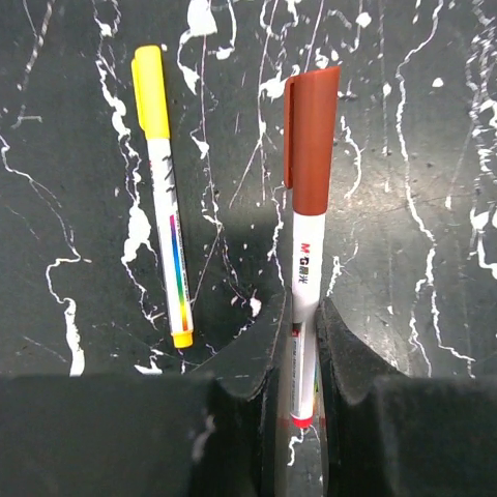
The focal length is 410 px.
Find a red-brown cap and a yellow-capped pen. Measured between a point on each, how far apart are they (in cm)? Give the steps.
Red-brown cap: at (311, 92), depth ~ 10.8 cm
Yellow-capped pen: at (147, 64), depth ~ 18.5 cm
Difference across the image ~ 8.7 cm
Depth difference = 18.5 - 10.8 = 7.7 cm
Straight-line distance = sqrt(difference across the image**2 + depth difference**2) = sqrt(8.7**2 + 7.7**2) = 11.6 cm
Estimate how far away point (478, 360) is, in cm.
21.6
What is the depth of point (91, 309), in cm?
20.0
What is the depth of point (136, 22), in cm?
19.3
